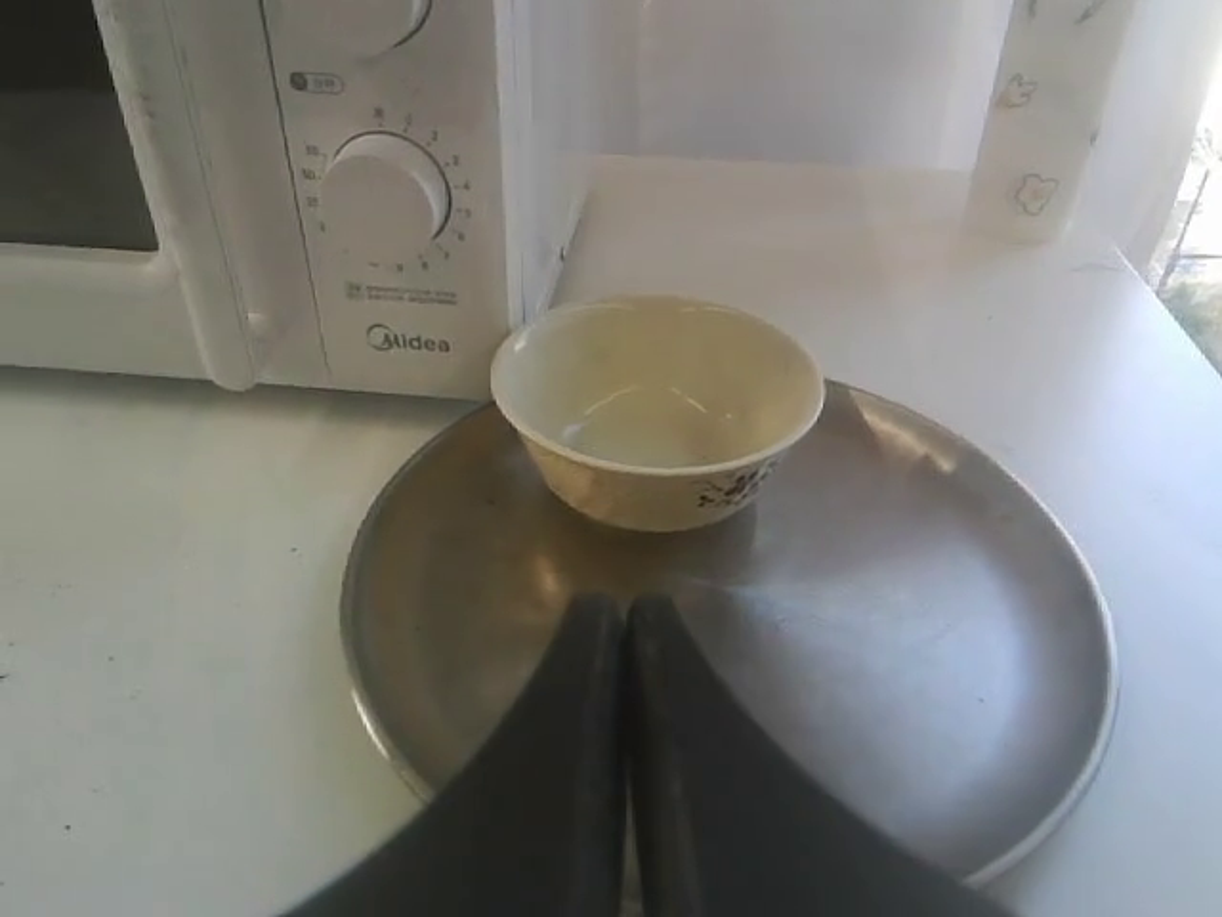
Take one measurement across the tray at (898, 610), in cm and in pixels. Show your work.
Real span ≈ 24.9 cm
Edges: (354, 546), (1116, 666)
Span in the image = √((1116 - 354)² + (666 - 546)²) = 771 px
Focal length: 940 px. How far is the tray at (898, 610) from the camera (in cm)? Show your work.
Depth = focal length × real span / span in the image = 940 × 24.9 / 771 = 30.4 cm
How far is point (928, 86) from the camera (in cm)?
69.8
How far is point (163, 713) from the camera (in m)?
0.29
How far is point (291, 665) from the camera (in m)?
0.30
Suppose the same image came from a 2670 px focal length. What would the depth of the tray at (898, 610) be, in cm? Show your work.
Depth = focal length × real span / span in the image = 2670 × 24.9 / 771 = 86.2 cm
